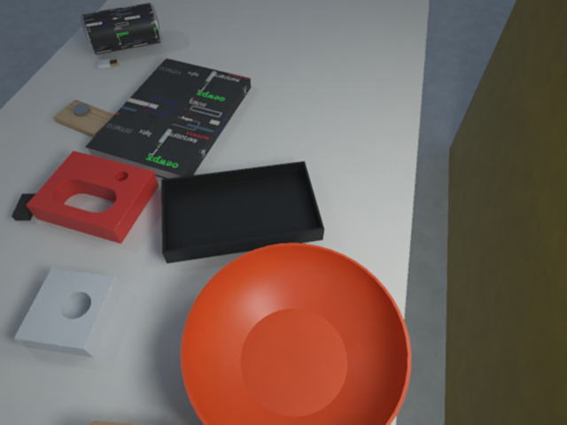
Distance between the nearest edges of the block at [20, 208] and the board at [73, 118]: 12 cm
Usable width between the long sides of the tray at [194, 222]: 11 cm
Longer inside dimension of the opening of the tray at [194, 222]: 18 cm
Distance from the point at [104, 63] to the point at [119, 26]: 7 cm
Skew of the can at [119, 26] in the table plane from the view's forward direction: 69°
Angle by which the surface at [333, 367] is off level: 0°
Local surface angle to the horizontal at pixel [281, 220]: 0°
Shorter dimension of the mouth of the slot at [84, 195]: 4 cm
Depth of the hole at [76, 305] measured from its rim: 2 cm
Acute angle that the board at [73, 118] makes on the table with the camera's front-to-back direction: 64°
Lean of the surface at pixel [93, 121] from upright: 90°
